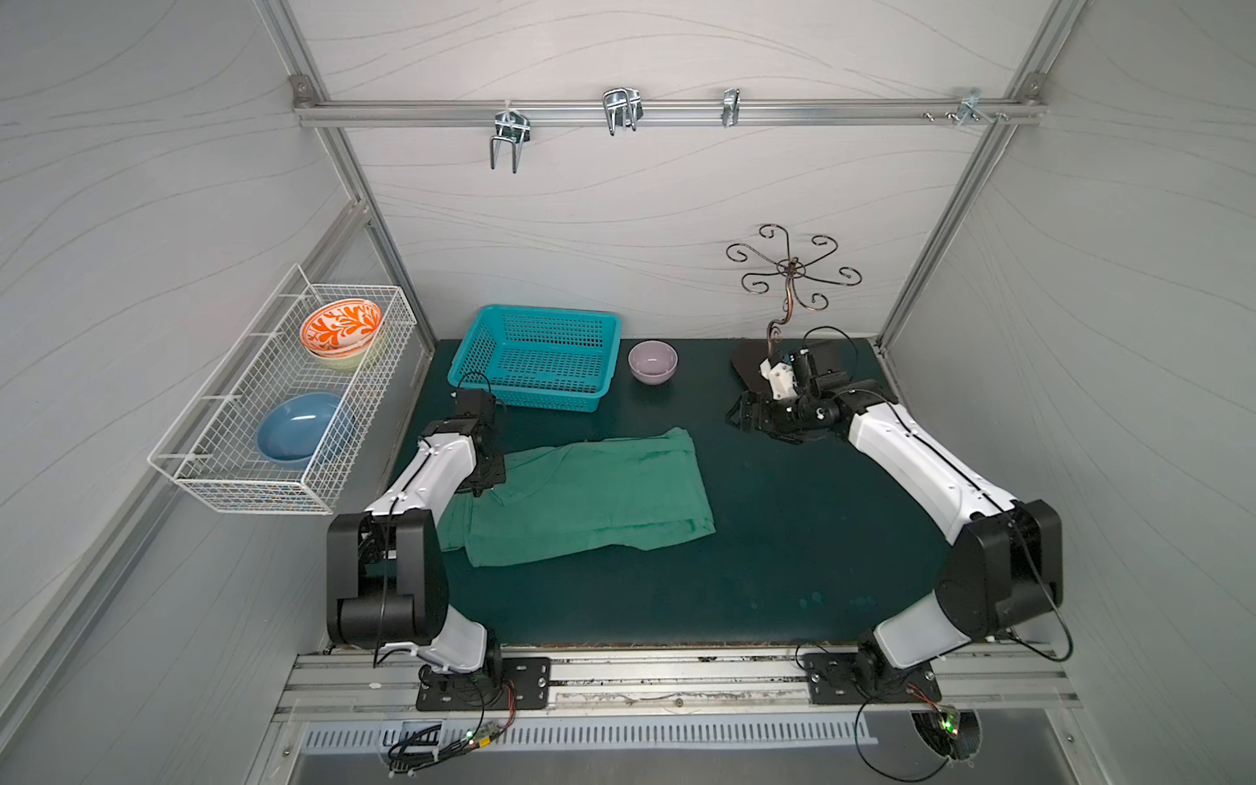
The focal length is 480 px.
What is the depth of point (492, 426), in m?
0.75
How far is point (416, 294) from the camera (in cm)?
113.3
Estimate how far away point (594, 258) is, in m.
1.10
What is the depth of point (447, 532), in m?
0.88
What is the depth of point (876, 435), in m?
0.57
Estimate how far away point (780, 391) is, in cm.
78.5
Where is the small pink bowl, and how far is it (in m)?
(652, 362), 1.145 m
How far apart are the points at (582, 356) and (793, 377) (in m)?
0.62
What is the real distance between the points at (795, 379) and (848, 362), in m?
0.08
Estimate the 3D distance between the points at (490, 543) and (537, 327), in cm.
54.1
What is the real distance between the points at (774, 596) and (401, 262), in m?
1.02
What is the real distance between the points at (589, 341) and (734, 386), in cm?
37.4
